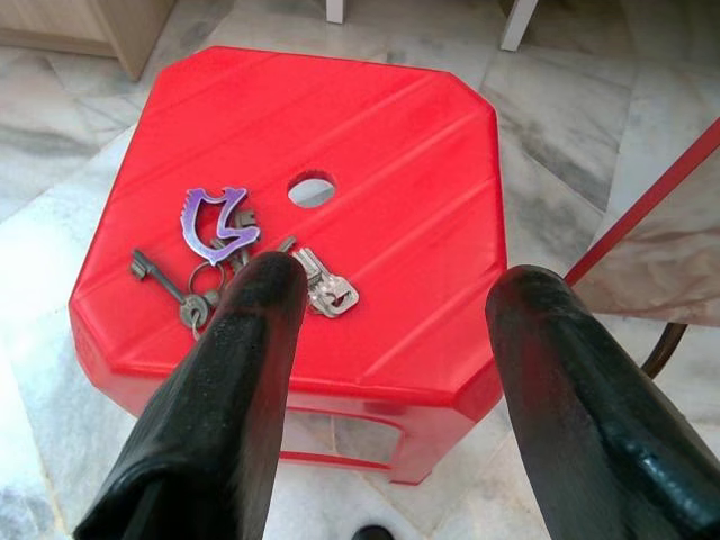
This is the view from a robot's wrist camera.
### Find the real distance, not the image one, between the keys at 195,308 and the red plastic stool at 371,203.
13.0 centimeters.

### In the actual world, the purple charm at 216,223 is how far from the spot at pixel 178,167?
6.0 centimeters.

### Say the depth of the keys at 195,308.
25.7 centimeters.

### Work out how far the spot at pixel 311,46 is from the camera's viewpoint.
99.7 centimeters.

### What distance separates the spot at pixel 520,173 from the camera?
87.6 centimeters.

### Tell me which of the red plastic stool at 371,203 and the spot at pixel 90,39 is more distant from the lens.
The spot at pixel 90,39.

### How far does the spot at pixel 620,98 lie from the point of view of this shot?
96.6 centimeters.

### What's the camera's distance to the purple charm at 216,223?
28.6 centimeters.

